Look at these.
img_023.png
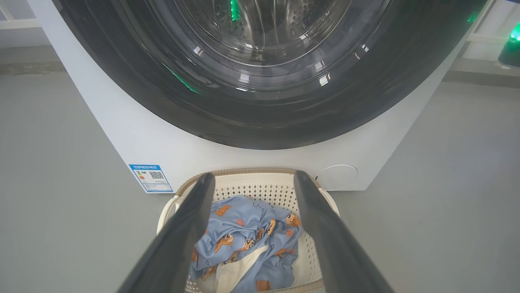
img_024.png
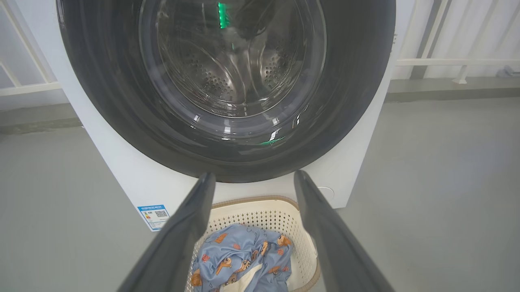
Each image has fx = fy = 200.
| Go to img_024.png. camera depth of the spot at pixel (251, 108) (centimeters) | 43.2 |
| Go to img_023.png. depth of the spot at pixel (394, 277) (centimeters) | 39.5 |
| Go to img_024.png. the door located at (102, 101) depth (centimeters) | 32.0 |
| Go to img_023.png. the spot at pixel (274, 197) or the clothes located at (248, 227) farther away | spot at pixel (274, 197) |
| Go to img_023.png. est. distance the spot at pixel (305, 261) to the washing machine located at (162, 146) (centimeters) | 36.6 |
